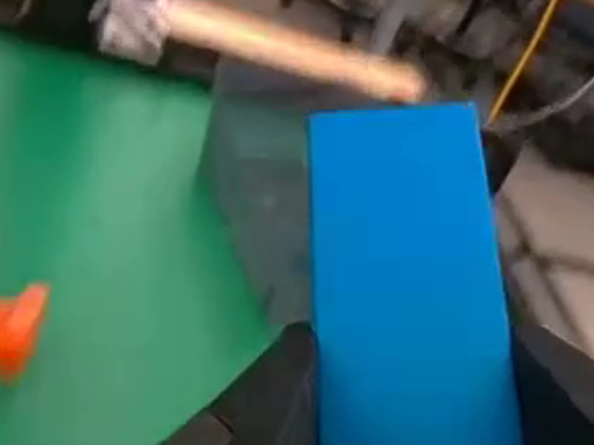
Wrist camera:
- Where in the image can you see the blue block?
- 410,284
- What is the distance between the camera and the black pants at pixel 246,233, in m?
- I'd need a view that shows the black pants, and this one doesn't.
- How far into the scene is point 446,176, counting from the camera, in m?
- 0.114 meters
